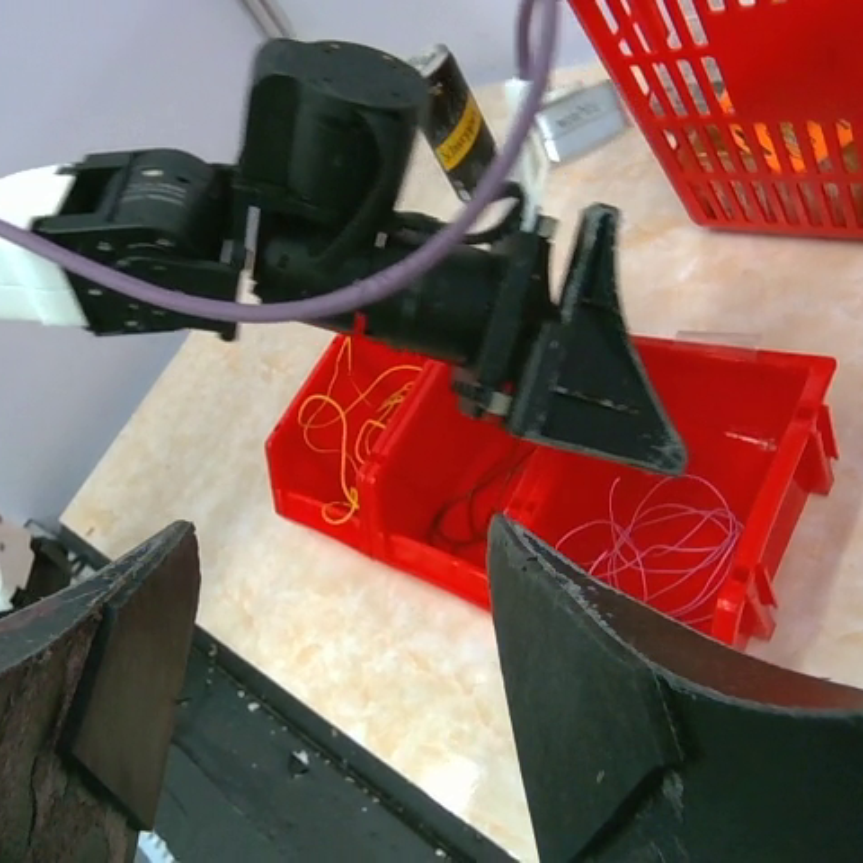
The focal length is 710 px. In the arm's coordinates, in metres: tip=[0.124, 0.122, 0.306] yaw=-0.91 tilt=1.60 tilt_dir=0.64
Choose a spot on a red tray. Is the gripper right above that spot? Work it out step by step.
Red tray: pixel (439, 471)
Where the gripper would land: (684, 829)
Offset right in the image ≈ -0.093 m
Offset up in the image ≈ 0.238 m
Image right, in the arm's axes = (cos(yaw), sin(yaw)) = (cos(-0.91), sin(-0.91)) = (0.614, -0.790)
Image up, in the arm's axes = (-sin(yaw), cos(yaw)) = (0.790, 0.614)
Move = offset right × image right + offset up × image up = -0.093 × (0.614, -0.790) + 0.238 × (0.790, 0.614) = (0.131, 0.220) m
Goal = tip + move = (0.124, 0.122) + (0.131, 0.220) = (0.255, 0.342) m
Length of the move = √(0.131² + 0.220²) = 0.256 m
Lined up (within 0.02 m)? 0.256 ≥ 0.02, so no
